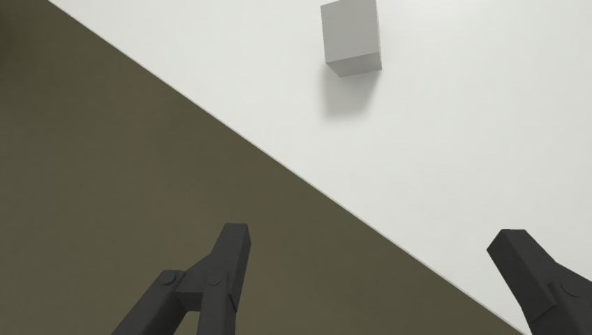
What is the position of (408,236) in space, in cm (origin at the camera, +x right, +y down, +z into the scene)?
(7.8, 4.8, 18.3)

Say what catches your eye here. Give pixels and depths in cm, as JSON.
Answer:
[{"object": "block", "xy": [351, 36], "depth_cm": 13.9}]

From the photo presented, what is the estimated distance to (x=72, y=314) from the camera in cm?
166.1

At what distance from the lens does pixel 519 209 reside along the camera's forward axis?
0.159 m

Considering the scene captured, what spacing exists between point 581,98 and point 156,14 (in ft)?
1.005

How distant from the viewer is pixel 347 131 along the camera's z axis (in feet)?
0.617

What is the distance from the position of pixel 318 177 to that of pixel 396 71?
8.9 cm

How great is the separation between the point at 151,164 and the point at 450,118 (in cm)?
136.5

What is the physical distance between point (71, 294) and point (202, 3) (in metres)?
2.149

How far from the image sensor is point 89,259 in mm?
1533

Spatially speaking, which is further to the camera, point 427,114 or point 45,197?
point 45,197

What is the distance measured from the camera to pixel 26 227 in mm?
1717

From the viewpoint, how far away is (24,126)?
158.4 centimetres

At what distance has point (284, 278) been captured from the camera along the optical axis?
1.105 metres

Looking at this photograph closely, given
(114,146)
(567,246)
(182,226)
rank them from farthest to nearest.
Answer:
(114,146)
(182,226)
(567,246)

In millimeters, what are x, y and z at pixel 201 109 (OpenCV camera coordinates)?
(-407, -248, 1139)

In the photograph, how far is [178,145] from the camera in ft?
3.959
